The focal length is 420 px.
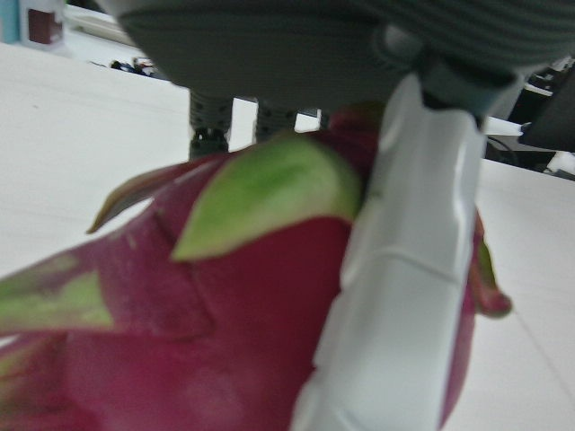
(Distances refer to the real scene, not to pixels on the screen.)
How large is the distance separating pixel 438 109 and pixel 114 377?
0.265 feet

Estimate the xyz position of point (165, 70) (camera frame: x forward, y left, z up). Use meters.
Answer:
(0.094, 0.028, 0.032)

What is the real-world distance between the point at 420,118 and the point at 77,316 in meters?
0.075

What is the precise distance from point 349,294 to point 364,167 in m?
0.028

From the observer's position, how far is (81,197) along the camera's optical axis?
0.382m

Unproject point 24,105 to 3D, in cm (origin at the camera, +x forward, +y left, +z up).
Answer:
(50.0, 31.9, 13.1)

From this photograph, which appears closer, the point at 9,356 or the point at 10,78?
the point at 9,356

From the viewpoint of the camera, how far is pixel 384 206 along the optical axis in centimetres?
6.9

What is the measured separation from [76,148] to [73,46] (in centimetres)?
55.4

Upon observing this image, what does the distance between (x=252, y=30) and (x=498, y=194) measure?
637 mm

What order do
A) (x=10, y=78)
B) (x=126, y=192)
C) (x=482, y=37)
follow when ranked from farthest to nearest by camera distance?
1. (x=10, y=78)
2. (x=126, y=192)
3. (x=482, y=37)

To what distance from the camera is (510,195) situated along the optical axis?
0.637 m

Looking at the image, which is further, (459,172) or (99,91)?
(99,91)

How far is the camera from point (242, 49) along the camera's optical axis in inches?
3.28

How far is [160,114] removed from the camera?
0.575 metres

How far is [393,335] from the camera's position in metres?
0.061

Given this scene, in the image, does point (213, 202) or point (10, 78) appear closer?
point (213, 202)

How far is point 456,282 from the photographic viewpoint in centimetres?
6.6

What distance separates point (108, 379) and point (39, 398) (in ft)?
0.061

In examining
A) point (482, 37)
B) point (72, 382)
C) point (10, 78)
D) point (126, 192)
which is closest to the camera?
point (482, 37)

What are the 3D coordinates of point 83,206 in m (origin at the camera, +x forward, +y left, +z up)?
(0.373, 0.185, 0.007)

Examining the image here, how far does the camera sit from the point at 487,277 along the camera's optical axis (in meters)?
0.141

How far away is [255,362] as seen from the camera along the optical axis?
0.081 m
